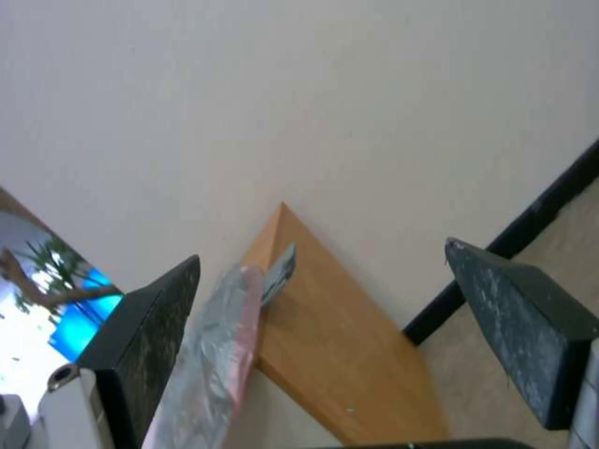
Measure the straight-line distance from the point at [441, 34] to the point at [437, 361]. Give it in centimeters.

52.0 cm

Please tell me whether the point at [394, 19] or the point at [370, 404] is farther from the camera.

The point at [394, 19]

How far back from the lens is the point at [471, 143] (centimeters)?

61.6 cm

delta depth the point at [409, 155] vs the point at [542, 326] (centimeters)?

55.1 cm

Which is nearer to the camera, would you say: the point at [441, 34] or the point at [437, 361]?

The point at [441, 34]

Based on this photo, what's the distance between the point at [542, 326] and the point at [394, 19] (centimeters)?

57.8 cm

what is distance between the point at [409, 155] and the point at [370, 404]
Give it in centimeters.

37.4 cm

